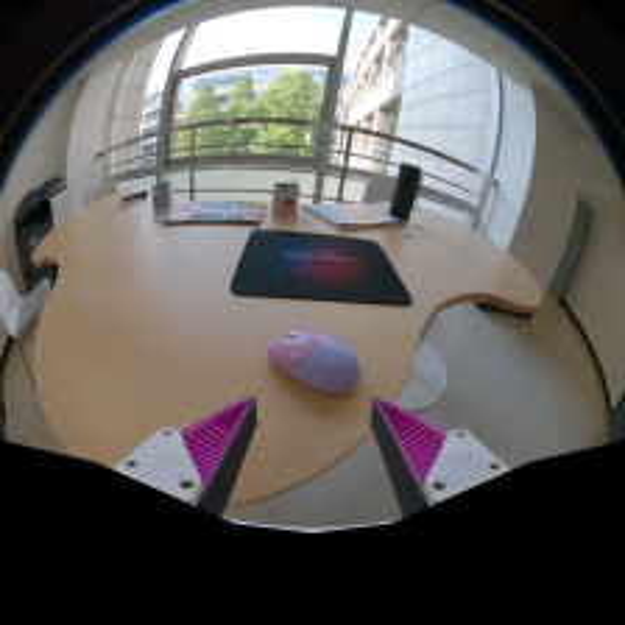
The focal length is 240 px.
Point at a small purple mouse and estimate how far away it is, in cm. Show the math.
Position in the image: (316, 358)
Edge pixels: (279, 339), (356, 378)
Size in pixels = sqrt((356 - 279)^2 + (378 - 339)^2) = 86 px
Real size ≈ 8.8 cm
Distance = focal length * real size / size in pixels = 240 * 8.8 / 86 = 24.6 cm
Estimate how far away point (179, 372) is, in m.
0.233
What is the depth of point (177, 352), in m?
0.251
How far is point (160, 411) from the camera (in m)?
0.192
